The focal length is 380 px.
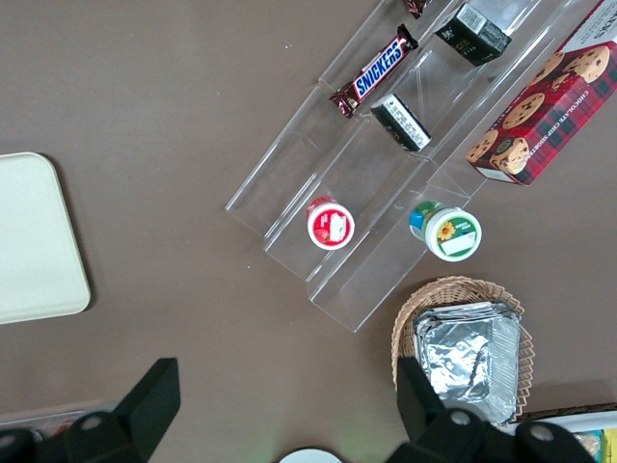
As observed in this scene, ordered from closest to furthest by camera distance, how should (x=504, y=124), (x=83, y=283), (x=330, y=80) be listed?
(x=504, y=124), (x=330, y=80), (x=83, y=283)

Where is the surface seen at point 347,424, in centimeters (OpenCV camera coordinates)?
(6.0, 35.4, 69.2)

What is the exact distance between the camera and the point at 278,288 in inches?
24.87

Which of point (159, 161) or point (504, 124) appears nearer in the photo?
point (504, 124)

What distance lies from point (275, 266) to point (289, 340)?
0.13 metres

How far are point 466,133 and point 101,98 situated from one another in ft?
1.69

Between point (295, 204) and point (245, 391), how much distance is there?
0.34 m

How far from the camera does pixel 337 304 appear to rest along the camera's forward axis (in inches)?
24.35

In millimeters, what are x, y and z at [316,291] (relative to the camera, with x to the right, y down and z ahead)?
(3, 90, 547)

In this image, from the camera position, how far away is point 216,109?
564mm

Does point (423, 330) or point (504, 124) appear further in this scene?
point (423, 330)

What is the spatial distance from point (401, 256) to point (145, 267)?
0.40 m

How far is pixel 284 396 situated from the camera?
67.4 centimetres

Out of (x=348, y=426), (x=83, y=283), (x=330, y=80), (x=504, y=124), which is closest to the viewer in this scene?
(x=504, y=124)

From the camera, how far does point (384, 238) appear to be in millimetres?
568

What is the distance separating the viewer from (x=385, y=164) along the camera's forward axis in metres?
0.59

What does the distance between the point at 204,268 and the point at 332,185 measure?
0.799ft

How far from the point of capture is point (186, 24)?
53.7 cm

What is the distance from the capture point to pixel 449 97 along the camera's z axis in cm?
57.0

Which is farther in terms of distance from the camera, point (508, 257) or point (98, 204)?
point (508, 257)

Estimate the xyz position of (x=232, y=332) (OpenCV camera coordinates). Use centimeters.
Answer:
(-13.7, 17.5, 64.4)

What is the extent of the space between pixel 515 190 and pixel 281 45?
423 mm

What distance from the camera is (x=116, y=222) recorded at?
59.4 centimetres
